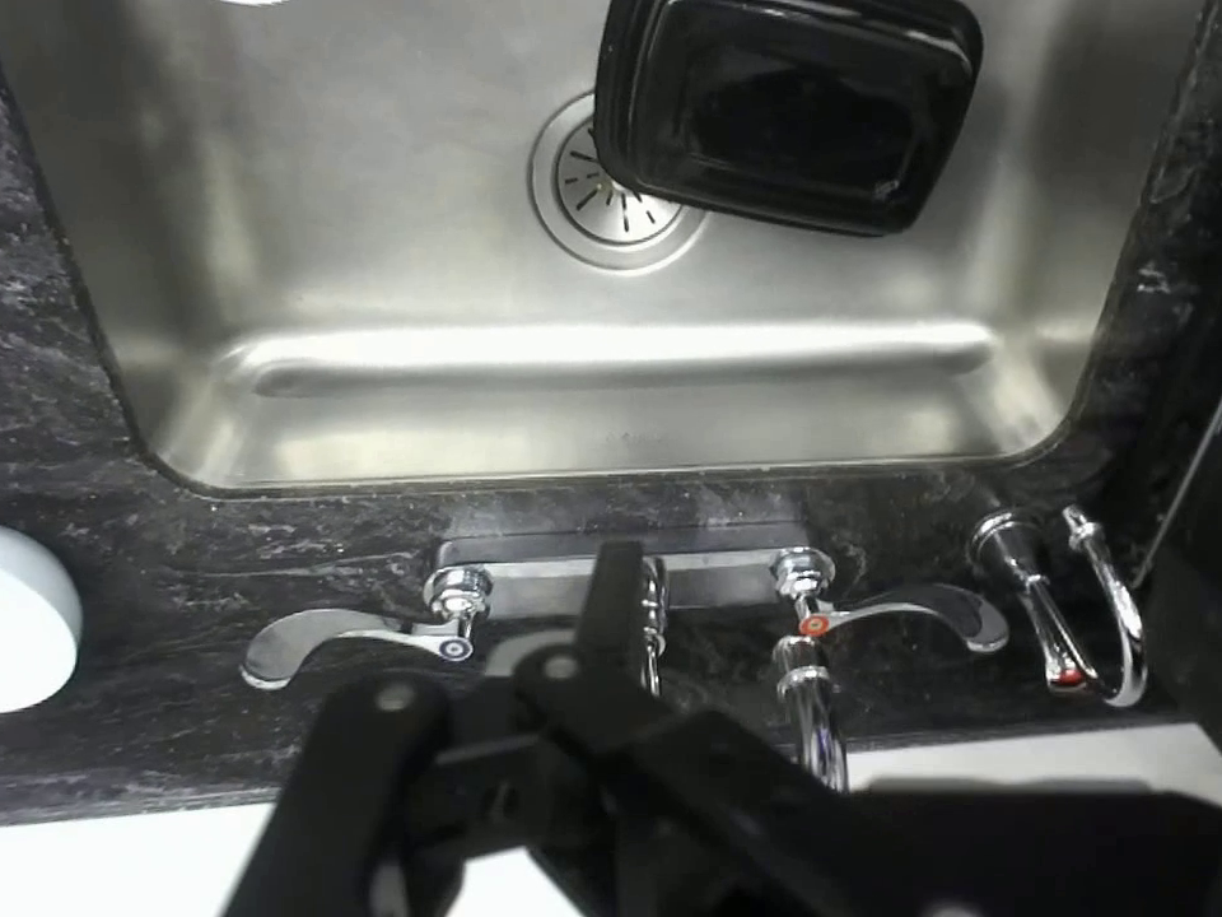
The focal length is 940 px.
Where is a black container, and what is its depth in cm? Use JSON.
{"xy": [792, 113], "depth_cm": 51.1}
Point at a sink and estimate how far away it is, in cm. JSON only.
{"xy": [399, 254], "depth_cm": 59.2}
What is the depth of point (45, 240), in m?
0.438
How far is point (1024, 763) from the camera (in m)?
0.636
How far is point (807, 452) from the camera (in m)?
0.614
